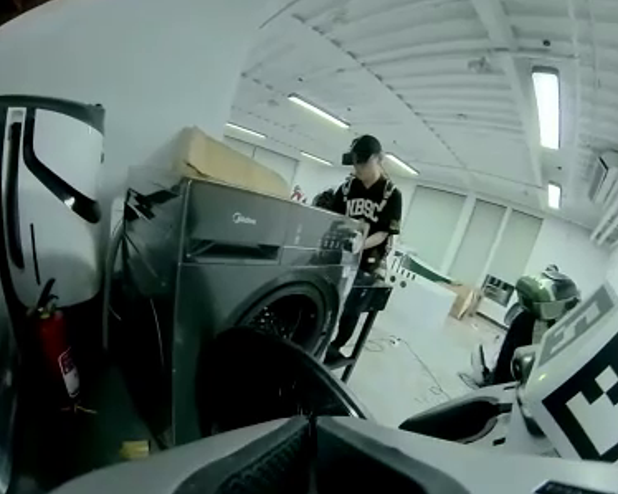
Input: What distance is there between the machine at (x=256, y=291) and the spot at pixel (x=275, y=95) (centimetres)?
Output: Close to 460.2 centimetres.
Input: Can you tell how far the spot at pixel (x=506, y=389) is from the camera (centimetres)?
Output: The depth is 14.3 centimetres.
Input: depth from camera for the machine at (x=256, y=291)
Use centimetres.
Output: 49.2 centimetres, roughly.
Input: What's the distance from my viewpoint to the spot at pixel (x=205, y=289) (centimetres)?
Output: 41.0 centimetres, roughly.
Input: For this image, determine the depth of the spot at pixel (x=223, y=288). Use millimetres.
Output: I'd estimate 434 millimetres.
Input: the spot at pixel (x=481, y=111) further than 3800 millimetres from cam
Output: no
